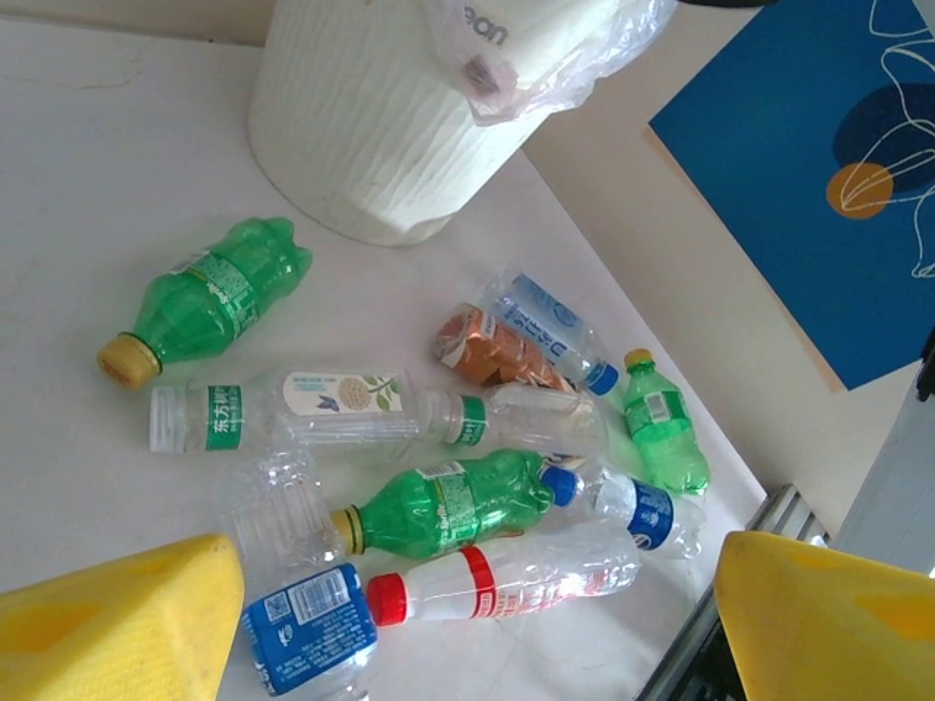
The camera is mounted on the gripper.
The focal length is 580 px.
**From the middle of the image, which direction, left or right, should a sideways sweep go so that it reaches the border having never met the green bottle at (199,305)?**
right

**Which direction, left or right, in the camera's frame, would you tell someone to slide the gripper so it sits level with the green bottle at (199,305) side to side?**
left

